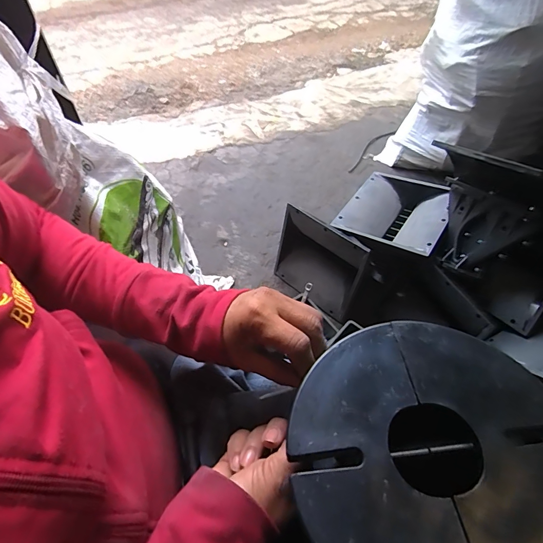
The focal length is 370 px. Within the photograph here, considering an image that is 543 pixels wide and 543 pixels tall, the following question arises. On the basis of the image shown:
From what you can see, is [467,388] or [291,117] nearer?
[467,388]

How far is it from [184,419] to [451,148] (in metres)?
0.706

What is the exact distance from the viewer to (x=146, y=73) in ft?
7.109

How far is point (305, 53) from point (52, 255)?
2.474 meters

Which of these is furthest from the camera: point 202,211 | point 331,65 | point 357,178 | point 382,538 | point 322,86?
point 331,65

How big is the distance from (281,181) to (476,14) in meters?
0.705

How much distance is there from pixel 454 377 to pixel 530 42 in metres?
1.148

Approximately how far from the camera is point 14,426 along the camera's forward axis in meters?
0.176

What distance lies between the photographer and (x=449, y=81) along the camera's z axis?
109.6cm

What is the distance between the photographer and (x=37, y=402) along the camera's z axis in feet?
0.614

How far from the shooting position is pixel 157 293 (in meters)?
0.340

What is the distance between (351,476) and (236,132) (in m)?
1.513

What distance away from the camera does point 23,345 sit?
206 mm

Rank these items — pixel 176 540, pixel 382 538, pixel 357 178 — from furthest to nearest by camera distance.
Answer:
pixel 357 178, pixel 176 540, pixel 382 538

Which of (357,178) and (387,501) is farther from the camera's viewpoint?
(357,178)

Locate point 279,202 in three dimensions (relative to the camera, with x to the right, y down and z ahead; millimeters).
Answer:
(28, -228, 1225)

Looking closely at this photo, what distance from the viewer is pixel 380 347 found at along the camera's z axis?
7.10 inches

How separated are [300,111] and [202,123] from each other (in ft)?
1.430

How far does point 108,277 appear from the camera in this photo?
1.166ft

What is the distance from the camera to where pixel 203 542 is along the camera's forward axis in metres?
0.236

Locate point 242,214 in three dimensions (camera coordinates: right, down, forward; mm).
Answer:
(-93, -184, 1184)

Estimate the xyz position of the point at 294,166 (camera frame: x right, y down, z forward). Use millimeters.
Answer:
(84, -389, 1358)

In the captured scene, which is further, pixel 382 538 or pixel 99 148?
pixel 99 148
